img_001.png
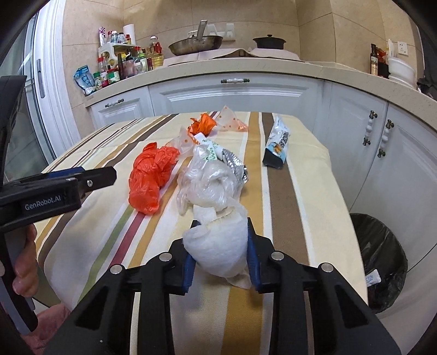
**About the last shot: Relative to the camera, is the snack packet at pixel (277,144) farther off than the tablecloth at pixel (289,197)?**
Yes.

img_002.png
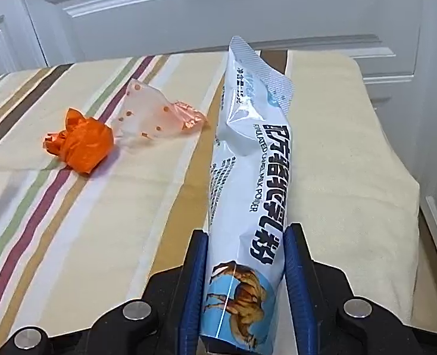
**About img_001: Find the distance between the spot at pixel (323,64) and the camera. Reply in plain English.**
The spot at pixel (323,64) lies at roughly 61.9 cm from the camera.

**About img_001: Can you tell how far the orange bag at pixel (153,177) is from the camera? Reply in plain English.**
The camera sees the orange bag at pixel (153,177) at a depth of 17.1 cm.

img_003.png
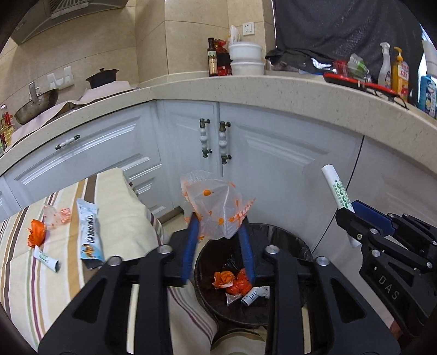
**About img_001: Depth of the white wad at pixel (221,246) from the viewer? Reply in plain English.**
Seen from the camera, the white wad at pixel (221,246) lies at a depth of 8.2 cm.

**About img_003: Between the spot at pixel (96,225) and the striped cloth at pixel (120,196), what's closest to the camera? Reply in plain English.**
Of the two, the spot at pixel (96,225) and the striped cloth at pixel (120,196), the one nearest the camera is the spot at pixel (96,225).

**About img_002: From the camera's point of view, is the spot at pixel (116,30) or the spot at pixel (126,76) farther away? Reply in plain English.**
Seen from the camera, of the spot at pixel (126,76) and the spot at pixel (116,30) the further one is the spot at pixel (116,30).

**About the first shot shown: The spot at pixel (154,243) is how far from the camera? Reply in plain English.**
As far as I can tell, the spot at pixel (154,243) is 13.6 cm from the camera.

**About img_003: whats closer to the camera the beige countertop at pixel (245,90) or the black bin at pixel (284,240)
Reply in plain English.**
Looking at the beige countertop at pixel (245,90) and the black bin at pixel (284,240), the camera sits closer to the beige countertop.

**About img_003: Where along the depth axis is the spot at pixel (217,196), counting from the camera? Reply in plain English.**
In camera coordinates, the spot at pixel (217,196) has a depth of 11.6 cm.

